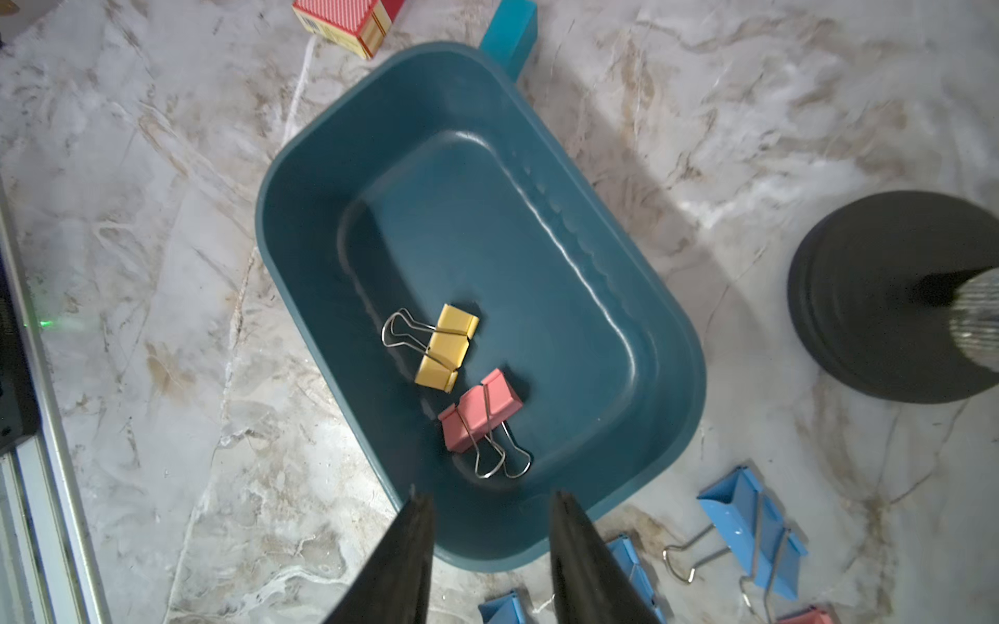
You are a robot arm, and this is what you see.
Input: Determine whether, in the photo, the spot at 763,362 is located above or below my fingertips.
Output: above
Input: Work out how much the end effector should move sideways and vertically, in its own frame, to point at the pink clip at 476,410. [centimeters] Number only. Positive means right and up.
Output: (-1.1, -6.3)
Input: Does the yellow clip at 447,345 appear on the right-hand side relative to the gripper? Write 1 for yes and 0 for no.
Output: 0
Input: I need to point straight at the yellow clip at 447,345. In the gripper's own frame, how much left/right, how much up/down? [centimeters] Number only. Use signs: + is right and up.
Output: (-3.1, -3.3)
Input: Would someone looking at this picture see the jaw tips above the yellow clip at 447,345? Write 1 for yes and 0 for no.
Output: 0
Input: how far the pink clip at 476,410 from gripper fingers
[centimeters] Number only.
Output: 12.6
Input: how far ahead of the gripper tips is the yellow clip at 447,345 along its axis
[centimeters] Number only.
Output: 13.1
